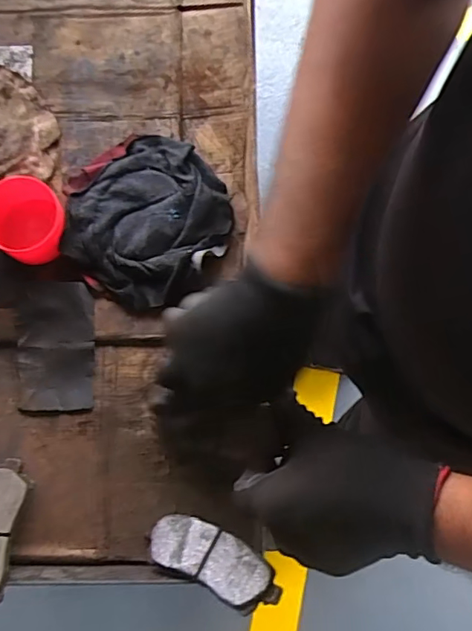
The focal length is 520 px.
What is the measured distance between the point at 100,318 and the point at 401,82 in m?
0.314

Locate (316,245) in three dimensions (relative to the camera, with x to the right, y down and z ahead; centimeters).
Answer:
(4.8, -4.2, 31.6)

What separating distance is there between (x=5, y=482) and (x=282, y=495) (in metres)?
0.255

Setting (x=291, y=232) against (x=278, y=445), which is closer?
(x=291, y=232)

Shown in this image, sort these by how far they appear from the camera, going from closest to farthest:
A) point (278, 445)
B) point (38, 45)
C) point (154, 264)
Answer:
1. point (278, 445)
2. point (154, 264)
3. point (38, 45)

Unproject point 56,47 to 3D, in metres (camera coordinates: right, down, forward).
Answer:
(-0.183, -0.273, 0.526)

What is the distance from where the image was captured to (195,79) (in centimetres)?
51.4

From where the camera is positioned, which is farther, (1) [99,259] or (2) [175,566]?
(1) [99,259]

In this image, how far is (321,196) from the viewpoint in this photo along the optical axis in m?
0.309

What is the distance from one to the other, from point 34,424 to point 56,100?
12.58 inches

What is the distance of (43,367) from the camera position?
18.87 inches

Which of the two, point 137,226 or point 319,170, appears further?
point 137,226

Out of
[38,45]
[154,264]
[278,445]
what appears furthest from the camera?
[38,45]

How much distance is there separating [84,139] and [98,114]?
30mm

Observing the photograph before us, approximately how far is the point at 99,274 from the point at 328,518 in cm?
28.8

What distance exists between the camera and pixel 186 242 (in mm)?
473

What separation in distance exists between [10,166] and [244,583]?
427 millimetres

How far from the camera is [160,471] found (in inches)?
18.17

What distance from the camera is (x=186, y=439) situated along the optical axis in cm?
43.5

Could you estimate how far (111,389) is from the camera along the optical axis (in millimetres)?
476

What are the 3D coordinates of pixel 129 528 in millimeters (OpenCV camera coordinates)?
(-93, 187, 453)

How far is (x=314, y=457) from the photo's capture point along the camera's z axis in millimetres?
357

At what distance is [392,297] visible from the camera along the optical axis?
38.4cm
